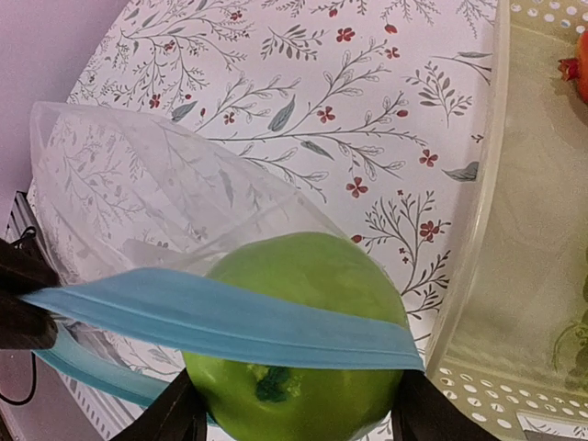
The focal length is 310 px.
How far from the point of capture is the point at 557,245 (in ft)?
0.523

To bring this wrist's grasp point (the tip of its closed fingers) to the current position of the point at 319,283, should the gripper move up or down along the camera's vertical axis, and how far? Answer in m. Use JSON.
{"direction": "up", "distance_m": 0.036}

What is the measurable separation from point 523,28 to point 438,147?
14.0cm

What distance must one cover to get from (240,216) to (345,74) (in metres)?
0.140

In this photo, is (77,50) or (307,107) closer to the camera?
(307,107)

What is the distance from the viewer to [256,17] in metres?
0.269

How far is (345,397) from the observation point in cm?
6.8

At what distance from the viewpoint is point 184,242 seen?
0.840ft

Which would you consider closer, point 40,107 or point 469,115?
point 469,115

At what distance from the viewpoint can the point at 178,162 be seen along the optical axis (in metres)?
0.272

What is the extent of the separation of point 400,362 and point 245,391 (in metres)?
0.040

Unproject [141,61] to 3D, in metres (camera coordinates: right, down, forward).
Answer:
(-0.191, -0.196, 0.324)

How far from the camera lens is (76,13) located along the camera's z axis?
34.4cm

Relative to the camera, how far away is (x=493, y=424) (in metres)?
0.103

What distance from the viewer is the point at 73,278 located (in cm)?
30.3

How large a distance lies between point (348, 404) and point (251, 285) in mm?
39

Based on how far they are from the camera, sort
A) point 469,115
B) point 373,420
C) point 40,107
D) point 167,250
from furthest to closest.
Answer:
point 40,107 > point 167,250 > point 469,115 > point 373,420

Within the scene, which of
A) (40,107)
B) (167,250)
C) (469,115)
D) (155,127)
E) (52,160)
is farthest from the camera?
(40,107)

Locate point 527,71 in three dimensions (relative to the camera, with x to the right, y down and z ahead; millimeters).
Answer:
(179, -113, 176)

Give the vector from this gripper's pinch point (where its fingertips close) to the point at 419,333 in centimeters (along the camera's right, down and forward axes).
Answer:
(8.1, 2.3, 9.4)

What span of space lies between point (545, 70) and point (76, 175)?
48.4 centimetres

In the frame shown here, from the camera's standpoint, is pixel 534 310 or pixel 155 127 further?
pixel 155 127

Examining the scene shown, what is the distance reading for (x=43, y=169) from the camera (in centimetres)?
34.5

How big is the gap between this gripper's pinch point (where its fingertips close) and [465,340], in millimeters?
140

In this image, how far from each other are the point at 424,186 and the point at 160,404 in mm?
193

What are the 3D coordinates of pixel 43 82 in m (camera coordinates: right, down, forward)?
(-0.408, -0.221, 0.361)

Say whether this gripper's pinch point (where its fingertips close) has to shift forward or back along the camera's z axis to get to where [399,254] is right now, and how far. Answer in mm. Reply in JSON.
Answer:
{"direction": "forward", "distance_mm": 106}
